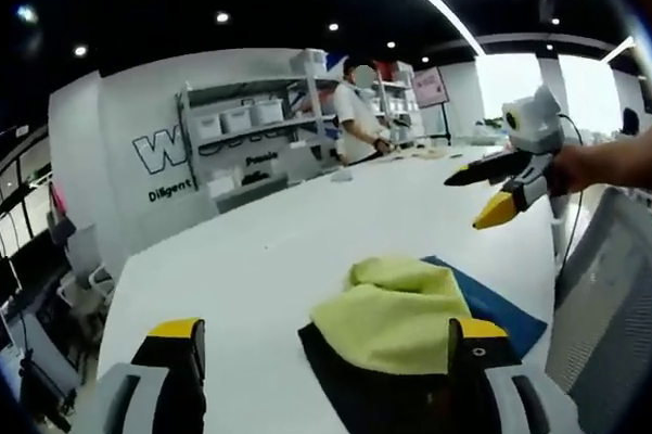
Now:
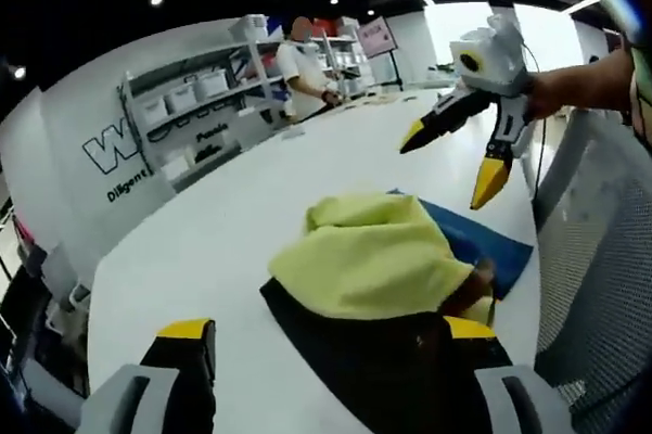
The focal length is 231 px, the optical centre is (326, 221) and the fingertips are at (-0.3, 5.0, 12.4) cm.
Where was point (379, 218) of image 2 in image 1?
[415, 286]
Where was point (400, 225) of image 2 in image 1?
[433, 296]
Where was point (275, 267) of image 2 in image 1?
[315, 314]
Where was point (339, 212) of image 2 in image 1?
[380, 273]
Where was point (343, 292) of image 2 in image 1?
[374, 348]
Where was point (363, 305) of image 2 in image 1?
[390, 361]
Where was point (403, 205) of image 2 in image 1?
[438, 277]
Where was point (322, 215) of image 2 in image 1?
[365, 273]
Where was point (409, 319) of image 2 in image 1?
[427, 377]
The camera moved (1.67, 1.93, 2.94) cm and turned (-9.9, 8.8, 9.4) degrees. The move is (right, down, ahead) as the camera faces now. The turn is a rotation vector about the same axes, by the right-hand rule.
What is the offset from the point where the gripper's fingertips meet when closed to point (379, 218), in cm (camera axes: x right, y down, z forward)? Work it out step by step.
In image 1: (415, 286)
Lens distortion: too large to triangulate
Depth ≈ 25.2 cm
Right of the camera = (x - centre x) · depth / focal length = (379 - 326) · 25.2 / 231 = 5.8 cm
Down from the camera = (y - centre y) · depth / focal length = (218 - 221) · 25.2 / 231 = -0.3 cm
Offset = (right, down, depth) - fingertips = (5.8, -0.3, 25.2) - (-0.3, 5.0, 12.4) = (6.1, -5.3, 12.8) cm
Would closing now pinch that exact spot? no
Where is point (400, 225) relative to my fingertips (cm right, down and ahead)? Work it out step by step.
In image 1: (433, 296)
Lens distortion: too large to triangulate
Depth ≈ 19.1 cm
Right of the camera ≈ 6.4 cm
Down from the camera ≈ 0.3 cm
Offset = (right, down, depth) - fingertips = (6.4, 0.3, 19.1) - (-0.3, 5.0, 12.4) = (6.7, -4.7, 6.7) cm
Would closing now pinch that exact spot? no
